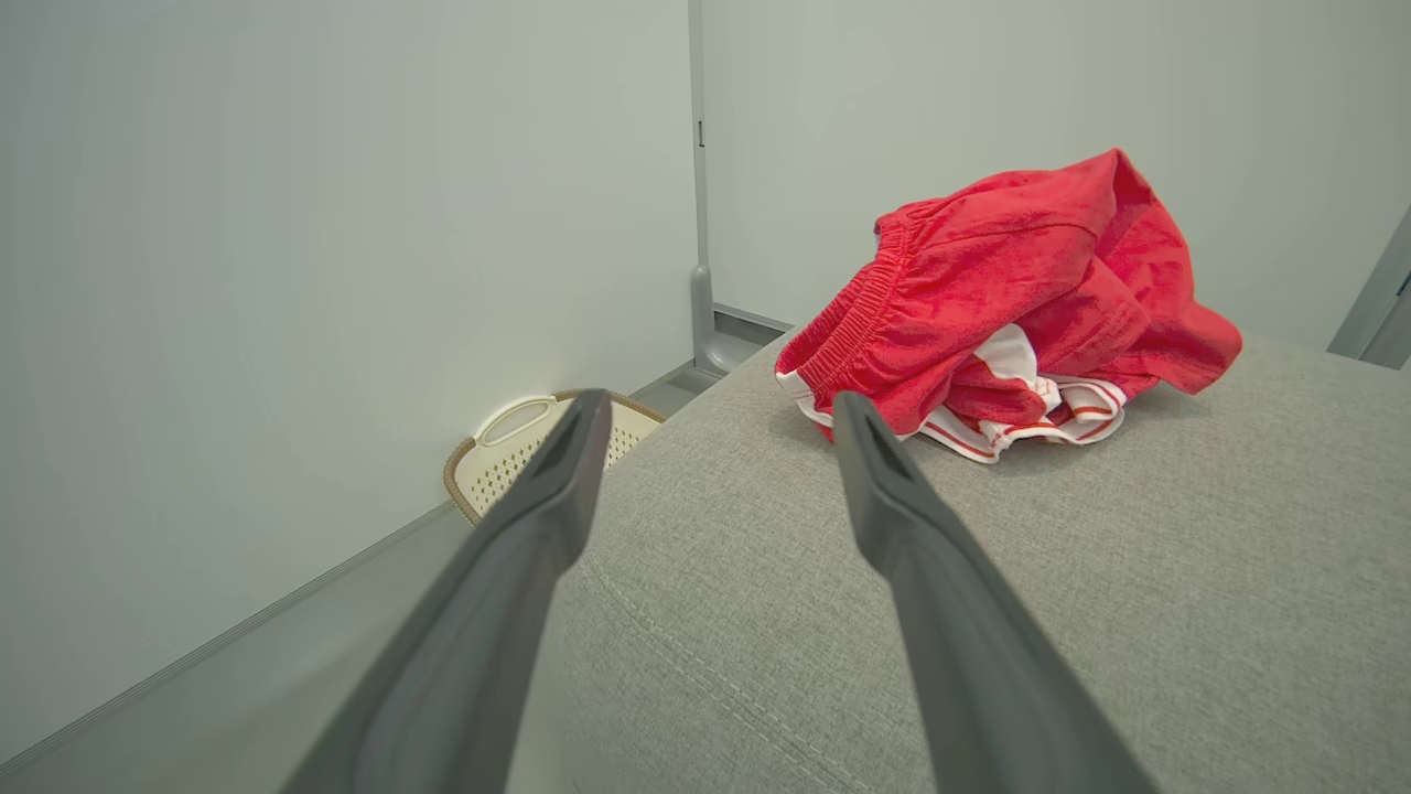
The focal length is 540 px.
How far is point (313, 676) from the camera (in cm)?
54.5
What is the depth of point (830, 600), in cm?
23.8
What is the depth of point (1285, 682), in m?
0.19
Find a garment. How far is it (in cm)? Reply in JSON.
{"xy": [1003, 298], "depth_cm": 26.8}
